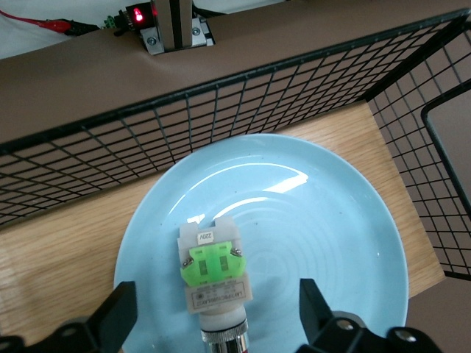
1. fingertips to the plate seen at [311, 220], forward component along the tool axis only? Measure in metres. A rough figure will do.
0.05 metres.
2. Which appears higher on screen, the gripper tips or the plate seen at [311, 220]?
The plate seen at [311, 220].
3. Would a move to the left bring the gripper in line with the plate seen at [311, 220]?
No.
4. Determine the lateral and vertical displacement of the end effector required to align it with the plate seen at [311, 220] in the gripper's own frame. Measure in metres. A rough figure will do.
Right: 0.06 metres, up: 0.03 metres.
